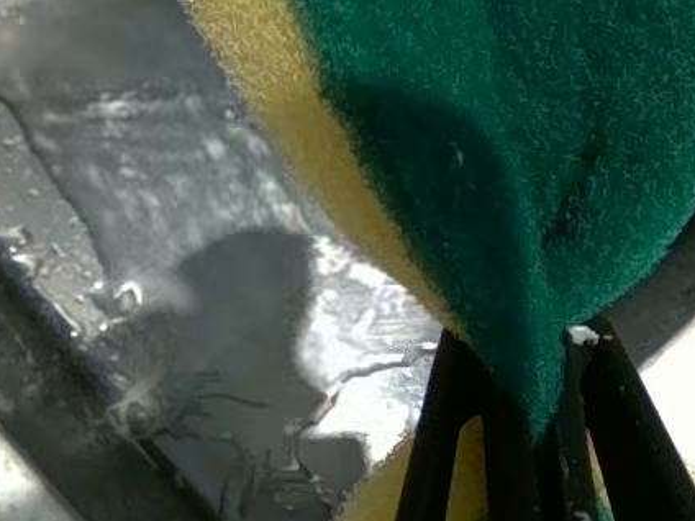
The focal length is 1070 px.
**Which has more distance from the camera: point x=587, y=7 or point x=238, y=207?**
point x=238, y=207

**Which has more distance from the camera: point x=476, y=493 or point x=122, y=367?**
point x=122, y=367

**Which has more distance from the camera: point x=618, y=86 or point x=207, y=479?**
point x=207, y=479

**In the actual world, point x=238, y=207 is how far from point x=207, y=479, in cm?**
14.7 cm

